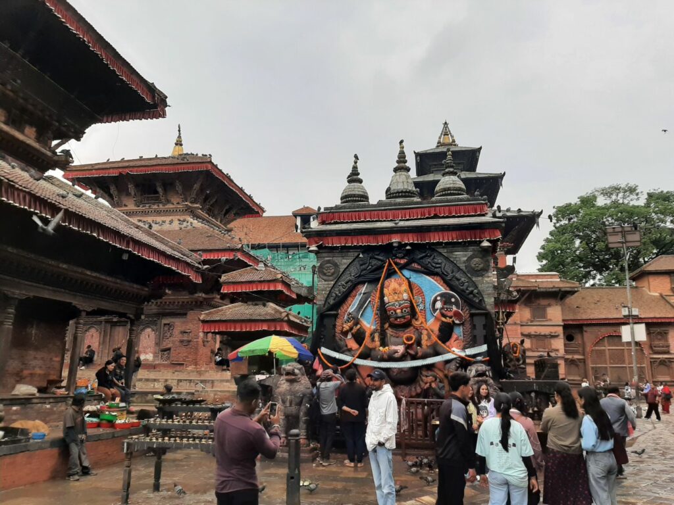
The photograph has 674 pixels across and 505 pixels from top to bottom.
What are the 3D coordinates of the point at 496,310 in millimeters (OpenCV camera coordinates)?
(4820, 1759, 14922)

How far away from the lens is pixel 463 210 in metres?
12.5

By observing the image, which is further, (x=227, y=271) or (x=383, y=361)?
(x=227, y=271)

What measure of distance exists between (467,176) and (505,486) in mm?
26613

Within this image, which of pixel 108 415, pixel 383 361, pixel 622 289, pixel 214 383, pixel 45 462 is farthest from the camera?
pixel 622 289

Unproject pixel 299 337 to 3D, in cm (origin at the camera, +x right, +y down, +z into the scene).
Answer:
(-158, 357, 2067)

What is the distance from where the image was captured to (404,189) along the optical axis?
14242 millimetres

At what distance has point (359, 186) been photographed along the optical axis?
1442cm

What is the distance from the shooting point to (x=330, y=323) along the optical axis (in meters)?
12.7

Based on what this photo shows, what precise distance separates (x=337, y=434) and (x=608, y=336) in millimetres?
29019

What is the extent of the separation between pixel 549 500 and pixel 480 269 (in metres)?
7.12

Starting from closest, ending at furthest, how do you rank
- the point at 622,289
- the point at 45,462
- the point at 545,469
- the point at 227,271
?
1. the point at 545,469
2. the point at 45,462
3. the point at 227,271
4. the point at 622,289

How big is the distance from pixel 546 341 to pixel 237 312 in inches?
943

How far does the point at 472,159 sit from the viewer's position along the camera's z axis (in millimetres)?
32438

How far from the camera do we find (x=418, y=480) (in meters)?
7.97

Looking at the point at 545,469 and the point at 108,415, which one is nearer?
the point at 545,469

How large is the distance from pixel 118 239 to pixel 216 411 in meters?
3.89

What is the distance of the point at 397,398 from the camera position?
34.8 ft

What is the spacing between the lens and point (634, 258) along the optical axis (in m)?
41.2

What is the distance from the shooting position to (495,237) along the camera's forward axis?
12.0 meters

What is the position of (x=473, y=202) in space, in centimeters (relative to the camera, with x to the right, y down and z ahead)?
(346, -128, 1252)

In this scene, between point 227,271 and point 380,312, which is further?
point 227,271

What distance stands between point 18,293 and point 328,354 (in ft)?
22.1
